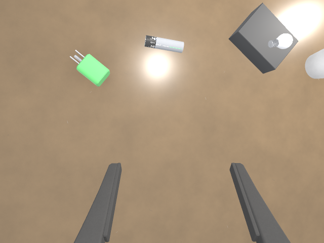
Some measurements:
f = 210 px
Compute the depth of the spot at (129, 142) in camera coordinates.
36.3 cm
Could you work out the distance between the spot at (297, 204) and the plug at (92, 68)?
45.3 cm
what is distance of the battery at (164, 44) to the camera
35.4 cm
How much distance separates the camera from the plug at (92, 68)?
32.5 cm
What is the distance between the box at (259, 39) and the battery at (164, 44), measured point to point?
16.3 cm
The bulb at (281, 41) and the spot at (5, 230): distance?
53.3 cm
